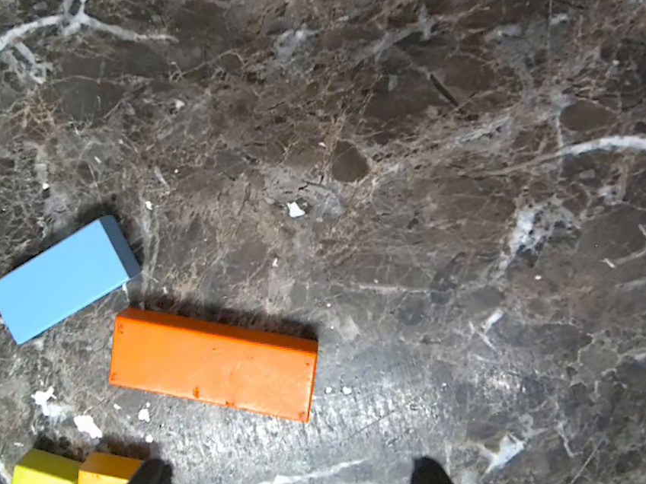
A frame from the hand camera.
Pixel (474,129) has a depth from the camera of 21.6 centimetres.
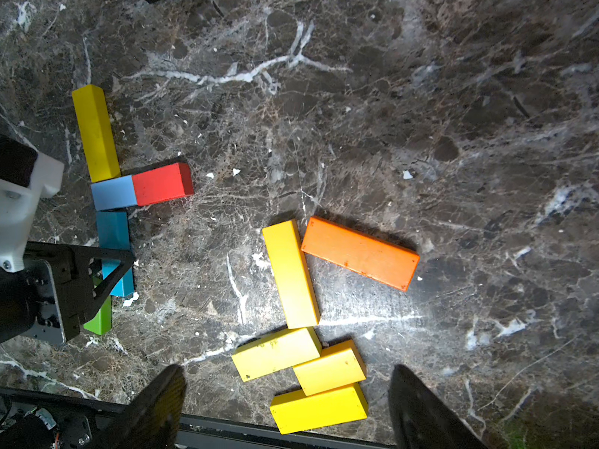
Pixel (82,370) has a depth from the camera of 32.6 centimetres.
